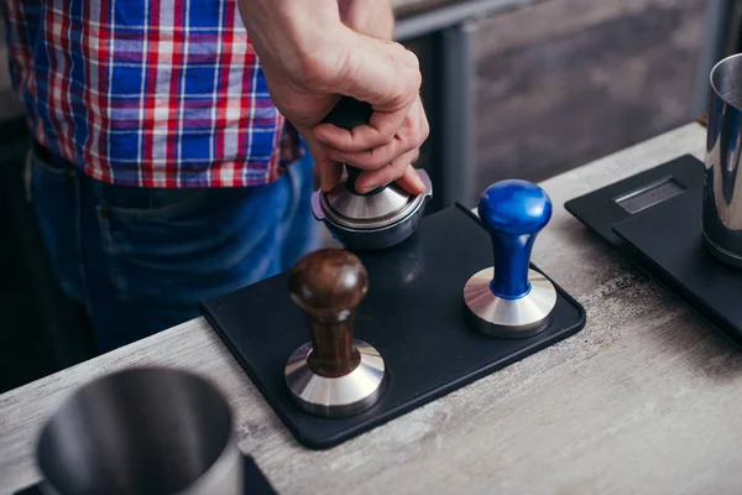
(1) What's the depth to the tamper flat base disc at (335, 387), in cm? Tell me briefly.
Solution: About 82 centimeters.
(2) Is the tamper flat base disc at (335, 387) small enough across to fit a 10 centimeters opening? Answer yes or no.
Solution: yes
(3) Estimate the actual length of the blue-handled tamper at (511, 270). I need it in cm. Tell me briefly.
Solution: Estimated 10 centimeters.
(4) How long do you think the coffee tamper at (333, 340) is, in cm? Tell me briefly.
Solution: close to 10 centimeters
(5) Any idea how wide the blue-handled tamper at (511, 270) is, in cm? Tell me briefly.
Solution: 5 centimeters or so.
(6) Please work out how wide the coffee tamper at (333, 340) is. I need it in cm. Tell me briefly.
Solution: I'd put it at 5 centimeters.
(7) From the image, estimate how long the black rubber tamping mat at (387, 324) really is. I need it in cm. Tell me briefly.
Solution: It measures roughly 21 centimeters.
